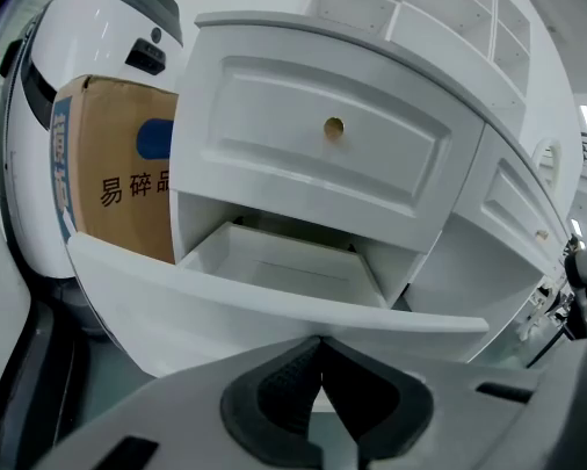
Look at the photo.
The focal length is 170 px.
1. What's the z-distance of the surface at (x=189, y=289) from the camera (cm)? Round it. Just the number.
11
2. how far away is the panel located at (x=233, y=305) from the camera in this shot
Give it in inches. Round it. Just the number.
4
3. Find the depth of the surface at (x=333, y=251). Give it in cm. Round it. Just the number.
41
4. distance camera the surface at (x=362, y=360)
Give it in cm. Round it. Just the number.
7
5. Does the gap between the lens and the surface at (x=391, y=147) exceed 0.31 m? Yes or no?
no
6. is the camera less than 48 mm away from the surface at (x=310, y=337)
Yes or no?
no
